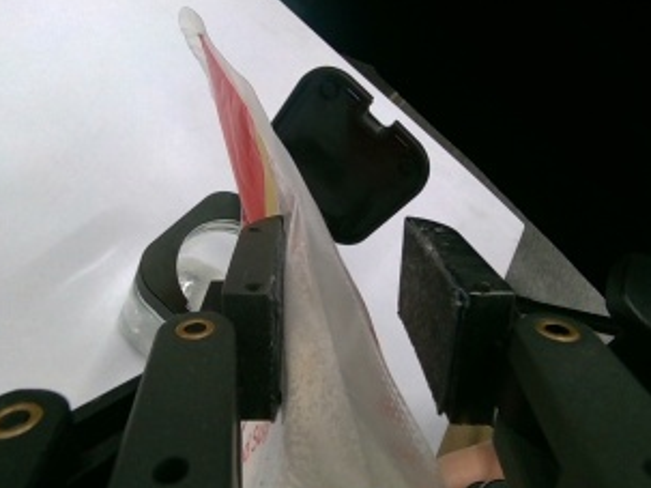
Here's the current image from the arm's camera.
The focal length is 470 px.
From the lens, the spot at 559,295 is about 156 cm away.
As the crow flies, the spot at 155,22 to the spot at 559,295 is 153 cm.
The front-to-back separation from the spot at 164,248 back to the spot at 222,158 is 14 cm.
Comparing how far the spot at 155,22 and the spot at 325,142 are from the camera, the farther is the spot at 155,22.
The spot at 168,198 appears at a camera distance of 31 cm.
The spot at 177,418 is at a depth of 5 cm.
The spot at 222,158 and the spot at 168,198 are 6 cm apart.
